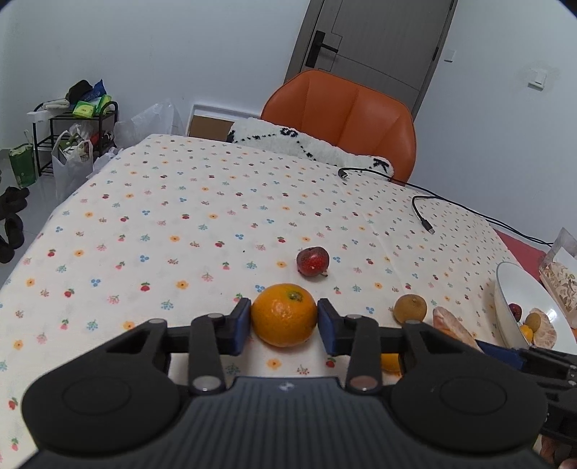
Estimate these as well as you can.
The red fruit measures 1.0 in across.
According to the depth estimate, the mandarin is 5.4 in from the camera.
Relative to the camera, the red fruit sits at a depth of 8.0 in.
